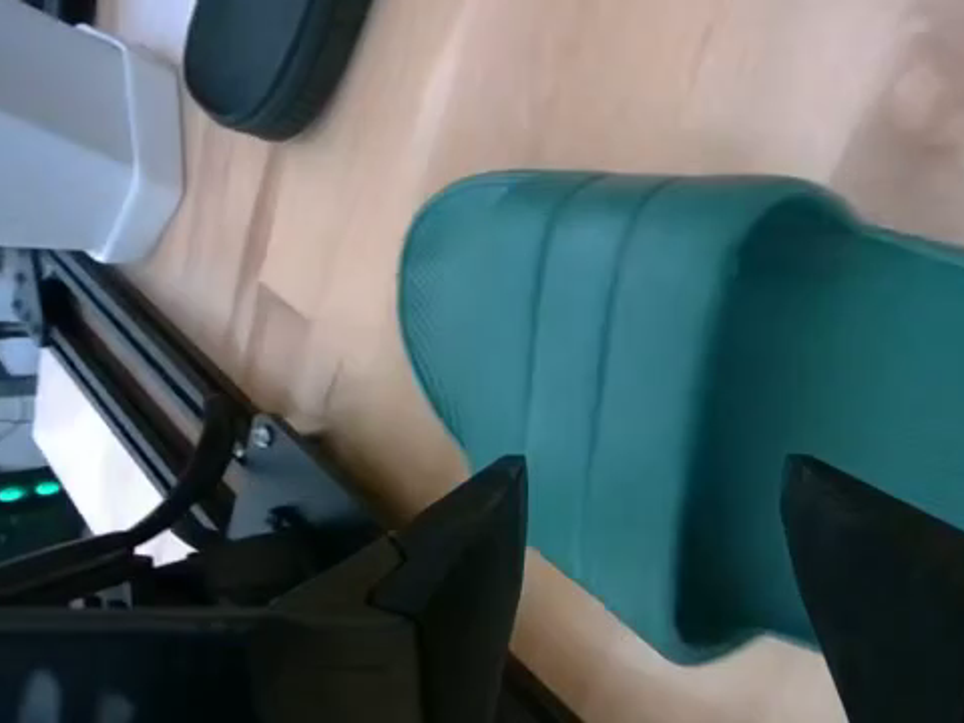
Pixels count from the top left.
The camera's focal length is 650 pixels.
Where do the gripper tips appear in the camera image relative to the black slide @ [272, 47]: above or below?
Below.
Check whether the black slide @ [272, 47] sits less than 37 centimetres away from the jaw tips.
Yes.
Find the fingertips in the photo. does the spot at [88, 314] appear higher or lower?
Higher.
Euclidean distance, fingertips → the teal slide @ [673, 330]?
3 centimetres.
